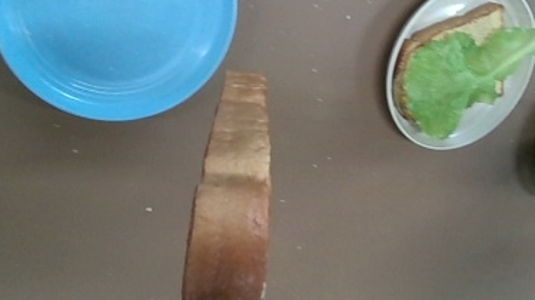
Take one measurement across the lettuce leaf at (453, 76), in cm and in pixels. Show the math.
Real span ≈ 15.0 cm
Edges: (409, 110), (521, 27)
Apparent span = √((521 - 409)² + (110 - 27)²) = 139 px
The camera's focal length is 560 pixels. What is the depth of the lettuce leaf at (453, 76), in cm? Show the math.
Distance from the camera = focal length · real span / apparent span = 560 · 15.0 / 139 = 60.4 cm
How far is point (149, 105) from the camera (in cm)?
49.6
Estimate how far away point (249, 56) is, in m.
0.54
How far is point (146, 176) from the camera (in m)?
0.54
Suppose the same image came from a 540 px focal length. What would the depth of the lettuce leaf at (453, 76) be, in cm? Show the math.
Distance from the camera = focal length · real span / apparent span = 540 · 15.0 / 139 = 58.3 cm
